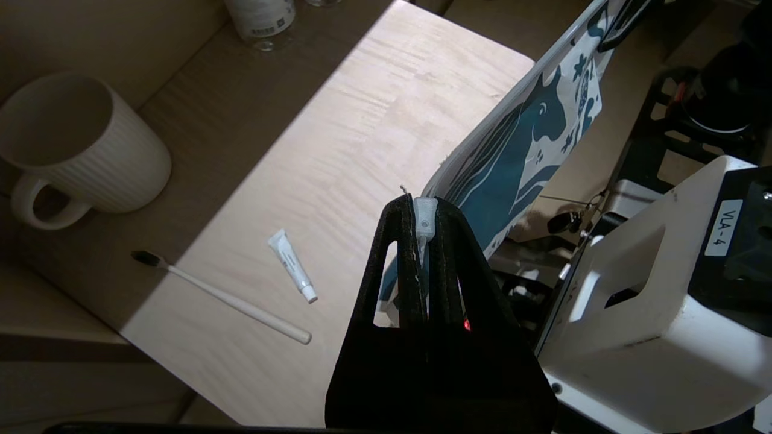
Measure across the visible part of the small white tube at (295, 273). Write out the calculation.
True size ≈ 7.4 cm
Endpoints: (275, 233), (310, 303)
Size in pixels = √((310 − 275)² + (303 − 233)²) = 78 px
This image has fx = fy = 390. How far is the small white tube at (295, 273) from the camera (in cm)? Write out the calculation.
Distance = focal length × true size / size in pixels = 390 × 7.4 / 78 = 37.0 cm
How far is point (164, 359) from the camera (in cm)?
33.0
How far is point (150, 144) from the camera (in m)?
0.354
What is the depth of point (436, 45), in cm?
45.6
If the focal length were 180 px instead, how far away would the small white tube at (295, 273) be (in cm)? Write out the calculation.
Distance = focal length × true size / size in pixels = 180 × 7.4 / 78 = 17.1 cm
